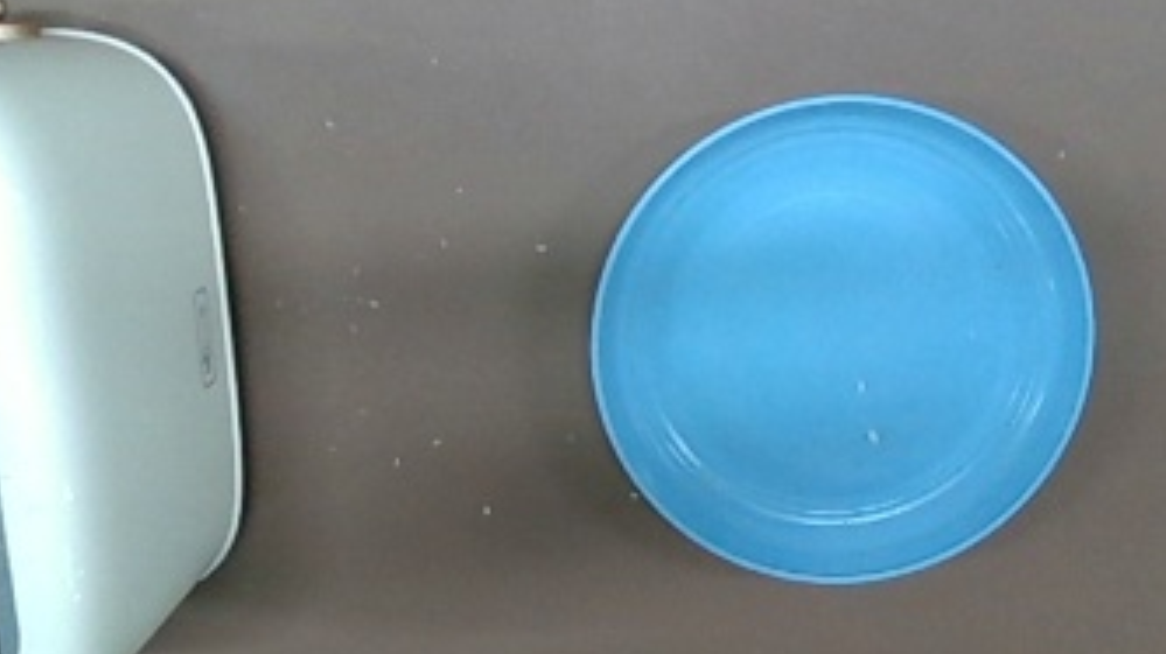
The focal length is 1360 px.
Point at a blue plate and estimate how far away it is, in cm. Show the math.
Location: (842, 333)
Edge pixels: (593, 340), (1094, 340)
Span in the image = 1094 - 593 = 501 px
Actual span ~ 19.9 cm
Distance = focal length * actual span / span in the image = 1360 * 19.9 / 501 = 54.0 cm
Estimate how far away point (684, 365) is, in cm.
55.2
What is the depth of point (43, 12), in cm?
53.1
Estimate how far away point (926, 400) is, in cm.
55.6
